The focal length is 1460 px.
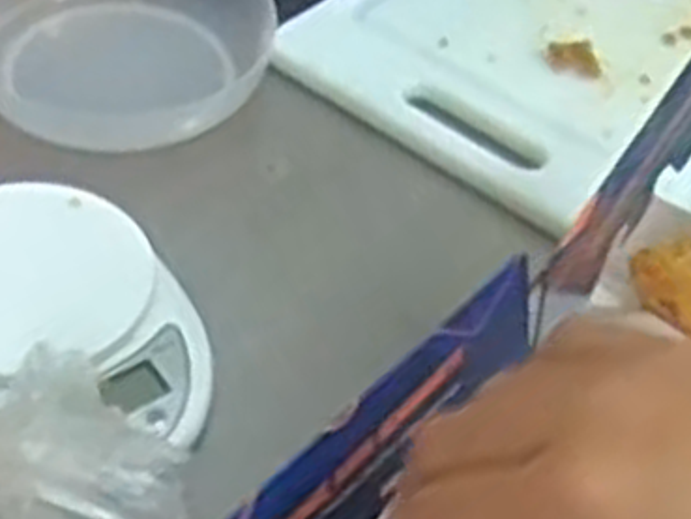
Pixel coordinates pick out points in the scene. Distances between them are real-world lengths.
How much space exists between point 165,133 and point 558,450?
0.438 meters

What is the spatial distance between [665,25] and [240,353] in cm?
32.6

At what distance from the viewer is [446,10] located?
786mm

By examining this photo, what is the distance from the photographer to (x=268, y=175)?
2.326ft

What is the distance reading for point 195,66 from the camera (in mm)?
744

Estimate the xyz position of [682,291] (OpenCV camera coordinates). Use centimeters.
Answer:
(13.5, 1.3, 58.4)

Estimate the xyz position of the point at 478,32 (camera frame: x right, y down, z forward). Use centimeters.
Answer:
(7.1, -12.1, 77.6)

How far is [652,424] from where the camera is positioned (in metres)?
0.315

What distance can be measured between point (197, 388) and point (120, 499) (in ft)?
0.342

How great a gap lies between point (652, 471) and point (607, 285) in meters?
0.353

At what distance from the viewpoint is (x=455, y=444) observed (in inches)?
13.33

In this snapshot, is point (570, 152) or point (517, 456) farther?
point (570, 152)

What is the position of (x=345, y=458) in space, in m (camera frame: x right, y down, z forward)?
(0.000, 0.054, 0.402)

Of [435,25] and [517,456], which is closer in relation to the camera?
[517,456]

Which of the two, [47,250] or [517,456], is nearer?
[517,456]

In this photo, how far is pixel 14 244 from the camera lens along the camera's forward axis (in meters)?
0.608

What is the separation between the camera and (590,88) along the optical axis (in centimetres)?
74.4

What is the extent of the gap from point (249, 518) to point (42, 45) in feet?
1.383

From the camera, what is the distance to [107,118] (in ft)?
2.369

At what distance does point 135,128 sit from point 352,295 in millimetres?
146

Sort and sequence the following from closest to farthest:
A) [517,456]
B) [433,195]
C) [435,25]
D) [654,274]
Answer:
[517,456]
[654,274]
[433,195]
[435,25]

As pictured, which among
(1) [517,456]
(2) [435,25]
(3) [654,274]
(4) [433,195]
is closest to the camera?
(1) [517,456]

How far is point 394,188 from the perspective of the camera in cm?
70.8
